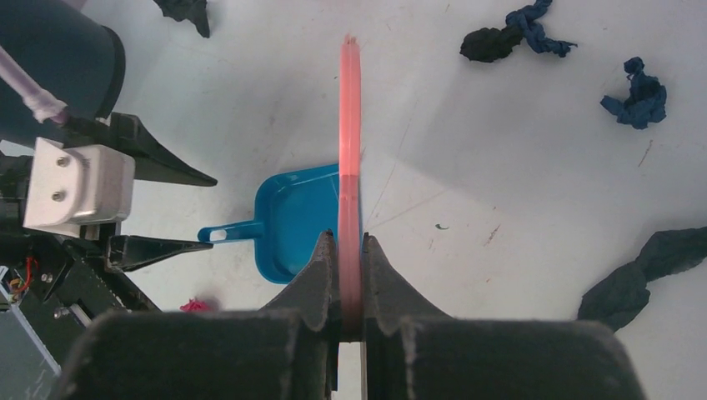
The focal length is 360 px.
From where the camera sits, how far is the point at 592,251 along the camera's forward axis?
0.29m

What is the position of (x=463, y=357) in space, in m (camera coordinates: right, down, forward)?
(0.010, 0.014, 0.033)

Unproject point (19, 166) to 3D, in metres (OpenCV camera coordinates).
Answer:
(-0.237, -0.024, 0.250)

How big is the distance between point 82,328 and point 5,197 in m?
0.30

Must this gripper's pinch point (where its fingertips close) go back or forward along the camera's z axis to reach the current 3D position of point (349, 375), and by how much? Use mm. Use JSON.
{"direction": "back", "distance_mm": 53}

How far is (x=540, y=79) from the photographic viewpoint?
33.9 centimetres

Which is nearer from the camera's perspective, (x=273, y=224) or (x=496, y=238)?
(x=496, y=238)

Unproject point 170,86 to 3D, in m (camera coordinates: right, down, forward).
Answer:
(-0.266, -0.163, 0.511)

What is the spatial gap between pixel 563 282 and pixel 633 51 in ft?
0.71

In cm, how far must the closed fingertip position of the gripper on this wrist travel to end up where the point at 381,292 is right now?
6.1

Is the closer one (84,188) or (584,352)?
(584,352)

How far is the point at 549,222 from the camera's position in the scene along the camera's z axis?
0.31 metres

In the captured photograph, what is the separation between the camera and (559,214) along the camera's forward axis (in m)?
0.31

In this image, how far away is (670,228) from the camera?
28.0 cm

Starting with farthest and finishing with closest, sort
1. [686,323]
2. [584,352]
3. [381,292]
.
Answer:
[686,323]
[381,292]
[584,352]

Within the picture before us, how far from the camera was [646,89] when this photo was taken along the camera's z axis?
28.8 cm

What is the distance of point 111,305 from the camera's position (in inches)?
17.99

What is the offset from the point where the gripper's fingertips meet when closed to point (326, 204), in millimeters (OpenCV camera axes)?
(-31, -12, 236)

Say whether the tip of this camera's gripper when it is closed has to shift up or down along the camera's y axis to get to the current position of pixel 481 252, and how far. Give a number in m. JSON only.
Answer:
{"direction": "down", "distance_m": 0.031}

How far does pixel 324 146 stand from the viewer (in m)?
0.40

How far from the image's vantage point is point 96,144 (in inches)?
7.93

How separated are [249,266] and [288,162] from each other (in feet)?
0.41

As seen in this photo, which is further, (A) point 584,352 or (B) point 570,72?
(B) point 570,72

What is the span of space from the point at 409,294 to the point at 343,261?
27 mm

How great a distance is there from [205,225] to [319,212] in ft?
0.50

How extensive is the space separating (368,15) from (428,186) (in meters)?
0.22

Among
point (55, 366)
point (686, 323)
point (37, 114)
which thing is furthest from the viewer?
point (55, 366)
